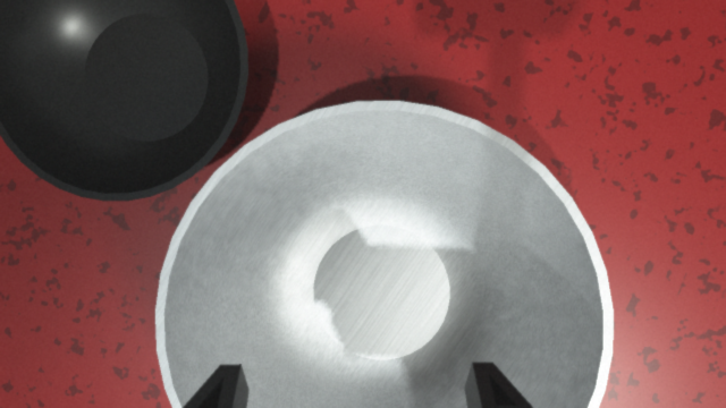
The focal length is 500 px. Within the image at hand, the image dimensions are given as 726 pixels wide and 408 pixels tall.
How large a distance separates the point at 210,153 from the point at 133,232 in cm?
6.6

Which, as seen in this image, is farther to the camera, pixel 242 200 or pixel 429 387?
pixel 429 387

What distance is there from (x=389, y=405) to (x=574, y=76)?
160 millimetres

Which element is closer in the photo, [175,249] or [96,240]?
[175,249]

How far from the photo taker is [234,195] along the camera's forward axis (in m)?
0.179

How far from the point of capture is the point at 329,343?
0.220 metres

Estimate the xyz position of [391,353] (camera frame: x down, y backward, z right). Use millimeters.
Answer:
(65, -219, 13)

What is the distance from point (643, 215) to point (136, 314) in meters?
0.228

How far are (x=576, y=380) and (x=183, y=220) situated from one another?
5.64 inches

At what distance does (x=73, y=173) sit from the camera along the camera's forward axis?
0.657 ft

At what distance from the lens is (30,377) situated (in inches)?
9.11

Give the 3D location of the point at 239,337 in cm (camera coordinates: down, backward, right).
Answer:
(5.4, -20.2, -5.0)

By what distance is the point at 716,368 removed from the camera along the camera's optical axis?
0.217 metres

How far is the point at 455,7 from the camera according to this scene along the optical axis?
0.214m

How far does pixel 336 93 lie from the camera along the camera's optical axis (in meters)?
0.218

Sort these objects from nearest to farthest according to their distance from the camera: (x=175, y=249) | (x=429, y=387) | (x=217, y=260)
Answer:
(x=175, y=249) → (x=217, y=260) → (x=429, y=387)

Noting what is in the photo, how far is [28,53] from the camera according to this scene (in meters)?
0.205

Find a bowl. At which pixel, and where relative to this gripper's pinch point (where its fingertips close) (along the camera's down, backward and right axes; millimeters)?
(383, 268), offset (-15, -94, 11)
